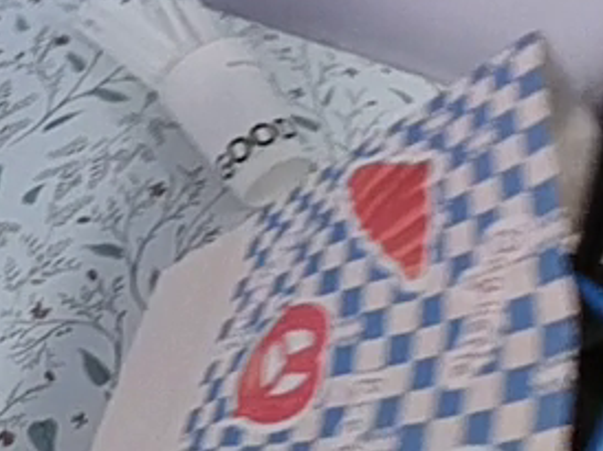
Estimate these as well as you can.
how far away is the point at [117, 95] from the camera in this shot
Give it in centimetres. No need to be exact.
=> Looks like 63 centimetres.
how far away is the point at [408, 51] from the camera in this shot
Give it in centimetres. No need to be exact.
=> Looks like 76 centimetres.
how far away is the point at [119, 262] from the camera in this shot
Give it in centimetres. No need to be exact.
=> Looks like 54 centimetres.
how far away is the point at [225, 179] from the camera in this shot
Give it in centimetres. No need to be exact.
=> Looks like 56 centimetres.
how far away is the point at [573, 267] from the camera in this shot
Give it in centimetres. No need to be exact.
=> Looks like 23 centimetres.
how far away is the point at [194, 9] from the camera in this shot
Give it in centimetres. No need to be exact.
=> Looks like 66 centimetres.
